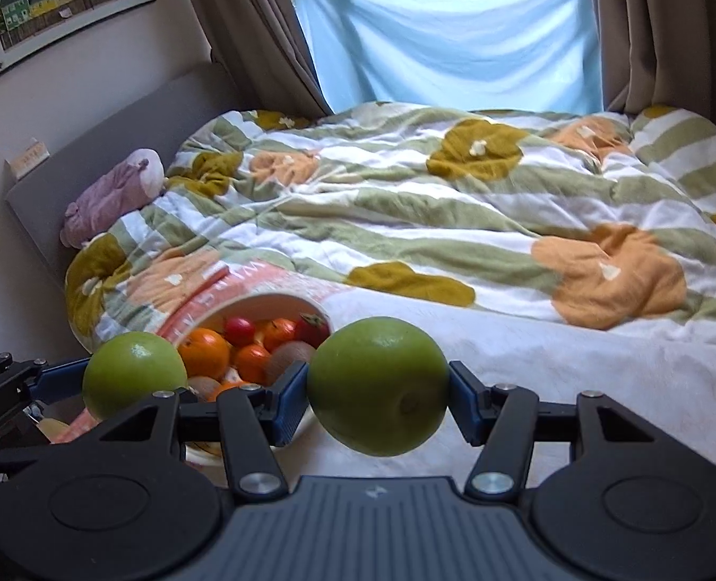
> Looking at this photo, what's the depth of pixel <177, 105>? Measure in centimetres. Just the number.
131.6
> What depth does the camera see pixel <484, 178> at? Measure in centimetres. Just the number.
80.9
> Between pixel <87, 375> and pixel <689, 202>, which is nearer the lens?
pixel <87, 375>
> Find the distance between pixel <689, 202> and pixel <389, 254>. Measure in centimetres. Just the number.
63.7
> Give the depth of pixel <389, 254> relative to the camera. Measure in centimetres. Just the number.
77.4
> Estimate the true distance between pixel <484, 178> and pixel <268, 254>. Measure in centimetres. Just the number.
52.1
